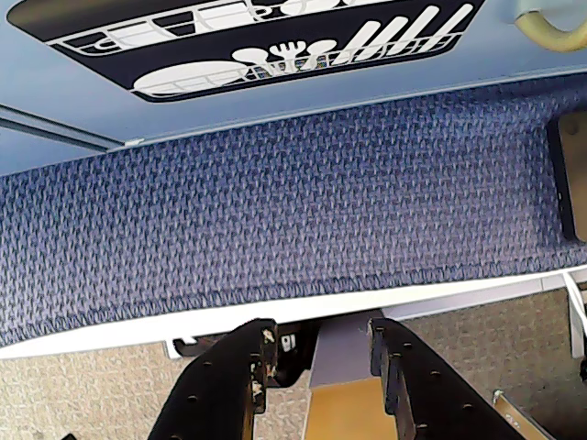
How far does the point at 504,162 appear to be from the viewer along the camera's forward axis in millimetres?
295

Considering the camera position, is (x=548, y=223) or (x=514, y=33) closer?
(x=514, y=33)

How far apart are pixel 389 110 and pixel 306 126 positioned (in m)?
0.04

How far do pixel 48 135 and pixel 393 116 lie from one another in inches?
6.21

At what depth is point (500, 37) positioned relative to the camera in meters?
0.22

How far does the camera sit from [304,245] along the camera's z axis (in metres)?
0.30

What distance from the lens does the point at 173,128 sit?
0.28 metres

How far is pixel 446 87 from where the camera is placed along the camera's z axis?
11.13 inches

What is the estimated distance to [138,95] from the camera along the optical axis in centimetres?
21.6

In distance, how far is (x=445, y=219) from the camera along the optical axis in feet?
0.98

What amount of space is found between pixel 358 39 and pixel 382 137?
0.332ft

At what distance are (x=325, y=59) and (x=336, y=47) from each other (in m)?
0.01

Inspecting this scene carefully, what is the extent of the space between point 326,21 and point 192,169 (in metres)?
0.14

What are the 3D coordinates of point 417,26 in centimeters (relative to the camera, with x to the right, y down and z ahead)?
(3.4, -6.2, 19.3)

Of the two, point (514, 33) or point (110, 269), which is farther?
point (110, 269)

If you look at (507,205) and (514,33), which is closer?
(514,33)

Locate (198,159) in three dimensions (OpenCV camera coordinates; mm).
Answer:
(-58, -28, 297)

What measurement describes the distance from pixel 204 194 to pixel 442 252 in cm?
12.3

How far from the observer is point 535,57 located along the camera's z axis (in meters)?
0.25

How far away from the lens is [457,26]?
199 mm

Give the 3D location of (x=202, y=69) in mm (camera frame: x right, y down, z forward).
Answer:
(-38, -50, 200)
